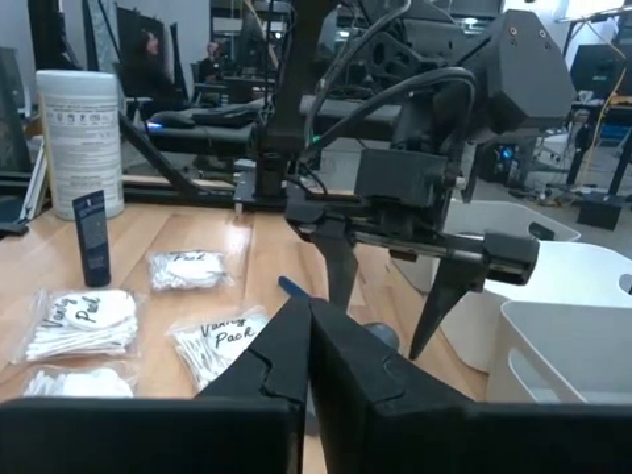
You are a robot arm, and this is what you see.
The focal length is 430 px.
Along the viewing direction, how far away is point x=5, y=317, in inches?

Its depth is about 14.5 in.

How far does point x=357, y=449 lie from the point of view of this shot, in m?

Around 0.065 m.

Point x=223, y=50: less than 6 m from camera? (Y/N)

Y

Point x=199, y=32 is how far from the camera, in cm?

Its depth is about 432.3 cm.

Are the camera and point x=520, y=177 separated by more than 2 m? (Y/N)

Y

